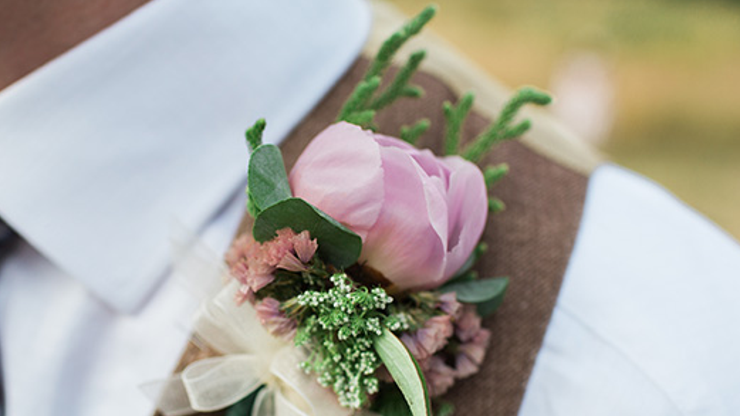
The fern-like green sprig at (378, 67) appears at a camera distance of 242 mm.
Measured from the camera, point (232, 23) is 277 mm away.
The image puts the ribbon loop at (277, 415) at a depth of 250 mm.
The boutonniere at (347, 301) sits 226 mm from the camera.
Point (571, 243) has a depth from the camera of 275 mm.
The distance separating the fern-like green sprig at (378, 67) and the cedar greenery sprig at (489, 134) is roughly 28 mm.
